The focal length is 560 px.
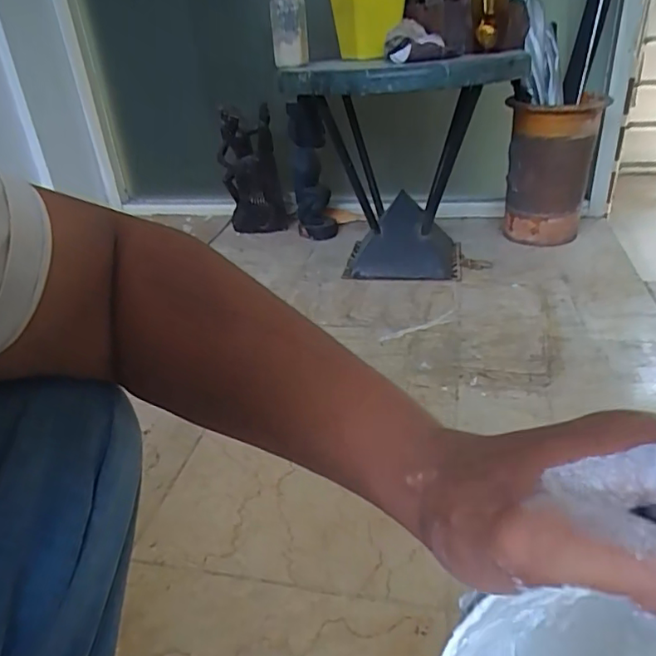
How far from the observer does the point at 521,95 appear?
124.3 cm

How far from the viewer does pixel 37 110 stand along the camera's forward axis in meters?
1.723

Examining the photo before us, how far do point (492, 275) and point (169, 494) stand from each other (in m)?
0.883

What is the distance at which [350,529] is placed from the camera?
72.1cm

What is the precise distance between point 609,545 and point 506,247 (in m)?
1.375

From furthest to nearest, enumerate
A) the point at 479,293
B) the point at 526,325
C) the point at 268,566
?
1. the point at 479,293
2. the point at 526,325
3. the point at 268,566

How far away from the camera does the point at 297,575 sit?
67.0 centimetres

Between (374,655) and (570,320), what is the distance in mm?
824

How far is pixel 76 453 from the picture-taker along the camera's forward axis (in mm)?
307

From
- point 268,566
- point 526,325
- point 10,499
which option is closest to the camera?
point 10,499

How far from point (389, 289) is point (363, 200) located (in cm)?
21.6

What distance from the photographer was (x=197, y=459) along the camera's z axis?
0.853m

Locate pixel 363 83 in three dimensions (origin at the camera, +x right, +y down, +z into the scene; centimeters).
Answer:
(6.0, -41.5, 94.2)

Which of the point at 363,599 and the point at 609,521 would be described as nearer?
the point at 609,521

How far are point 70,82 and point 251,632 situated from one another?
159.1 centimetres

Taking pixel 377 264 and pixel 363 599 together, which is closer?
pixel 363 599

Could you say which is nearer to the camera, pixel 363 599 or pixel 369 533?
pixel 363 599

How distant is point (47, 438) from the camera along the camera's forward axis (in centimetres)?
29.7

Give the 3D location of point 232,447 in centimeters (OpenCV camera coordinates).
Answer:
(-14.6, 18.5, 85.6)

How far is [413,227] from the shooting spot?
1.318m

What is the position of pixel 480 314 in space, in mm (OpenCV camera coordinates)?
(313, -28, 1141)

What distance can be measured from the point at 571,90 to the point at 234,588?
1.334 metres

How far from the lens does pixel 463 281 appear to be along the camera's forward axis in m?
1.306
